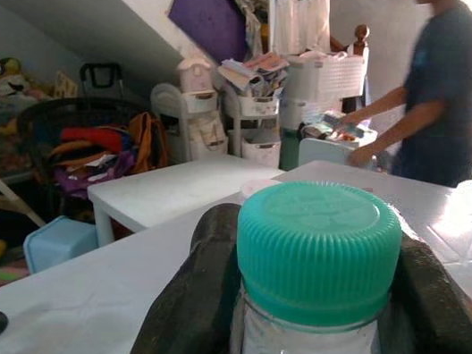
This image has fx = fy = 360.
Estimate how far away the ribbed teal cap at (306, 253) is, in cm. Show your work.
Actual span: about 2.9 cm
Edges: (236, 249), (397, 259)
Apparent span = sqrt((397 - 236)^2 + (259 - 249)^2) = 161 px
Distance = focal length * actual span / apparent span = 360 * 2.9 / 161 = 6.5 cm
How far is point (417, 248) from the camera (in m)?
0.07
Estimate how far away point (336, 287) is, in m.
0.06
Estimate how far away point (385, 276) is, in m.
0.07
